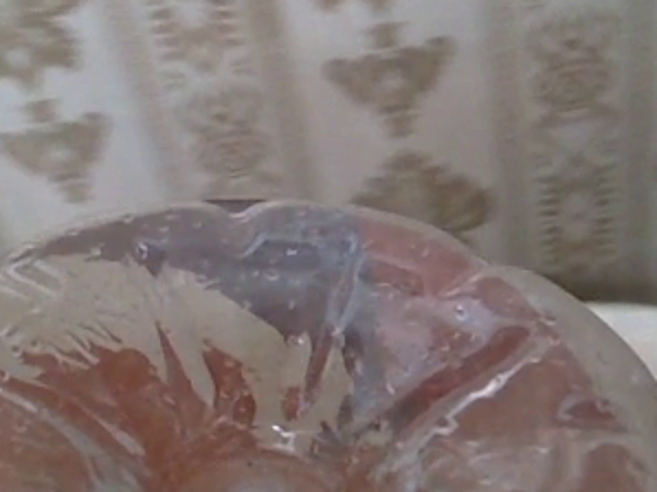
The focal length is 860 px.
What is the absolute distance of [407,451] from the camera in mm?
72

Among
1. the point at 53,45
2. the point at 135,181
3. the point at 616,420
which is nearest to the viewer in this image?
the point at 616,420

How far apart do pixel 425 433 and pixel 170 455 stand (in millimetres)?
21

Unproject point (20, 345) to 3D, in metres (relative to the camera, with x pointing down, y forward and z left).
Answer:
(0.009, 0.071, 0.026)

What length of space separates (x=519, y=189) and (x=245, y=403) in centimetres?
31.8

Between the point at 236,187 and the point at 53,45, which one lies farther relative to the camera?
the point at 236,187

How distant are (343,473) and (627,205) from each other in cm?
34.2

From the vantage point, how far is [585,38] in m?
0.34

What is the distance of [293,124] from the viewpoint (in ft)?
1.16

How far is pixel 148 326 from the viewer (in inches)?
3.03

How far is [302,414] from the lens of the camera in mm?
76

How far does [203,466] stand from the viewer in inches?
2.82

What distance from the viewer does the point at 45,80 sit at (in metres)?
0.33

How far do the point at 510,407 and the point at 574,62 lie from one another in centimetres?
29.9

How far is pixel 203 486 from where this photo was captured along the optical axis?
7.0 cm

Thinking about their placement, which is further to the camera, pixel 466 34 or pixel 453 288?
pixel 466 34

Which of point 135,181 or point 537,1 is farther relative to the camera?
point 135,181

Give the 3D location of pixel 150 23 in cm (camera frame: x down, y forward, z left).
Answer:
(-8.5, 32.3, 6.8)

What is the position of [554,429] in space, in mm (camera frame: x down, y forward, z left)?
(14, 70, -18)

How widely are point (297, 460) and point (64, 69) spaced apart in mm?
291

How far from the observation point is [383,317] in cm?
8.0

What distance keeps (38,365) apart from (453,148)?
12.12 inches

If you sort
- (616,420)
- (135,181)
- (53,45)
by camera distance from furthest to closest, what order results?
1. (135,181)
2. (53,45)
3. (616,420)
